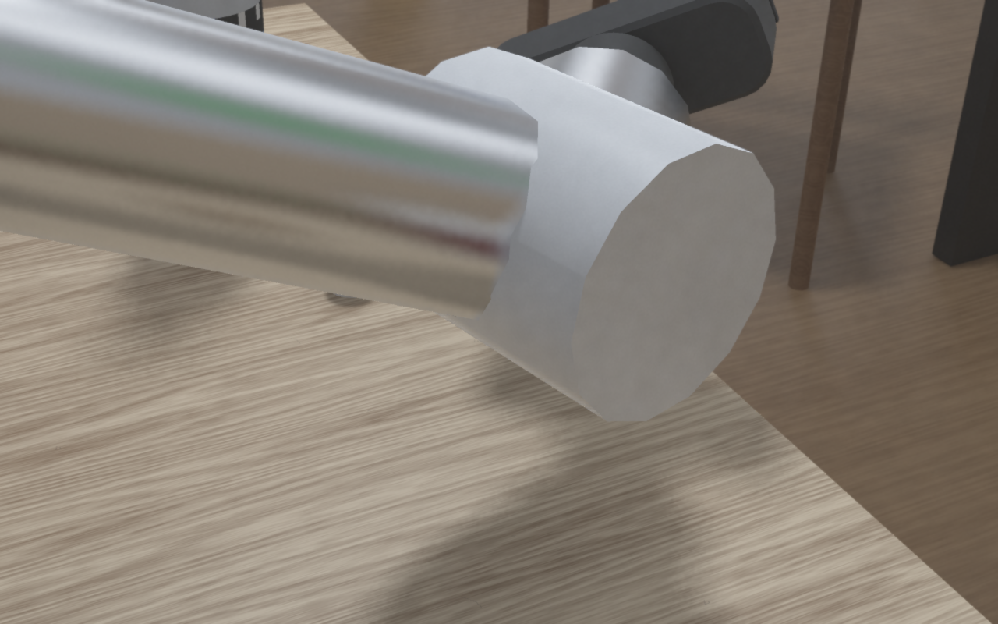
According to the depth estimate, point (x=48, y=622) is 45.7 centimetres from the camera.
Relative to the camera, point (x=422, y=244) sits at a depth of 39.0 centimetres.
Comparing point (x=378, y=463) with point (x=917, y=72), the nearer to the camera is point (x=378, y=463).
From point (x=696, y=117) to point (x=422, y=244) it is 202.9 centimetres.
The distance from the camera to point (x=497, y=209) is 39.5 centimetres.
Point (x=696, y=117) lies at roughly 236.2 centimetres from the camera.
